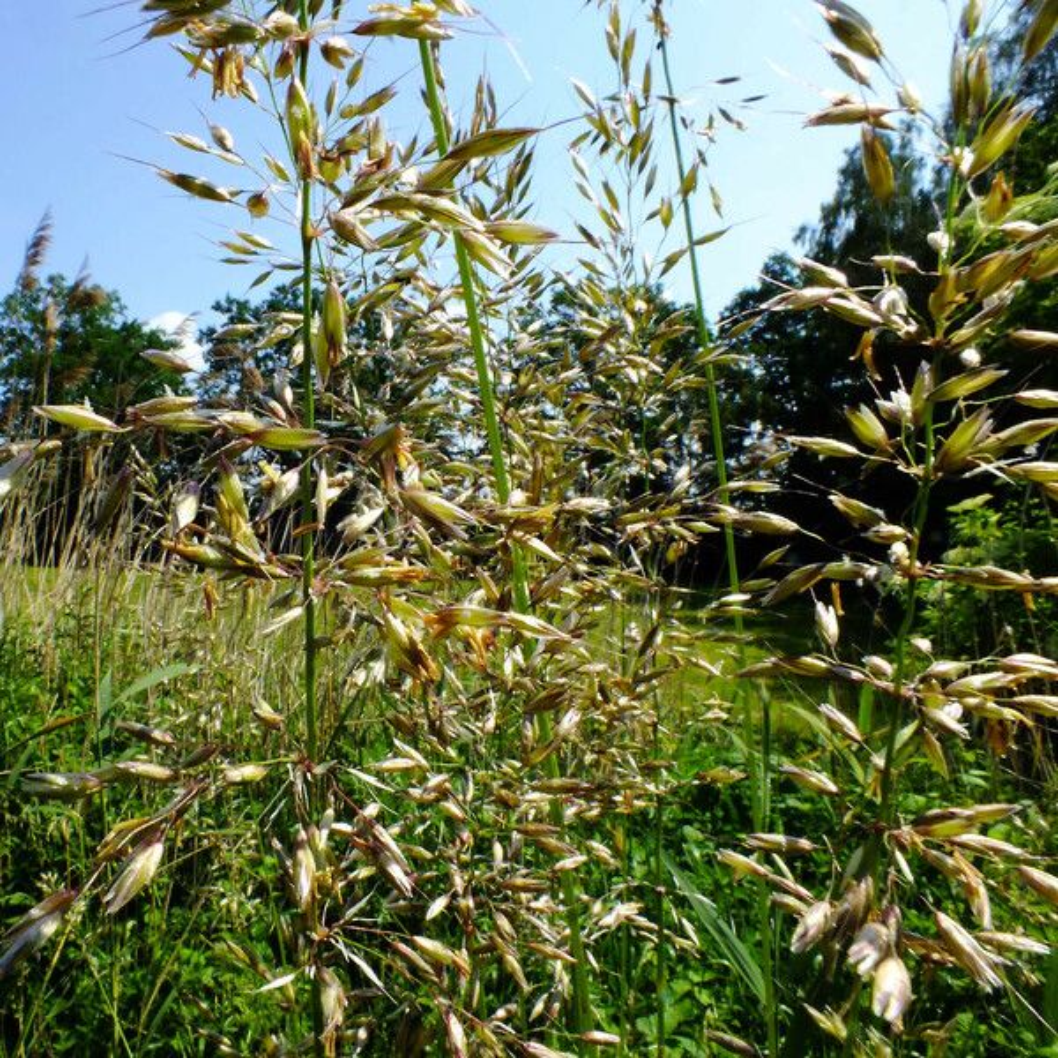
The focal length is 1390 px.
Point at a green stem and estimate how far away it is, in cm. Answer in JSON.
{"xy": [734, 565], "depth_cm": 28.5}
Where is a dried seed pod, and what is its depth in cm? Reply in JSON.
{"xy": [891, 991], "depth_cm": 16.3}
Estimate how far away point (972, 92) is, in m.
0.183
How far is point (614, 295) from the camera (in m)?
0.322
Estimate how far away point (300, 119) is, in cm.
18.2
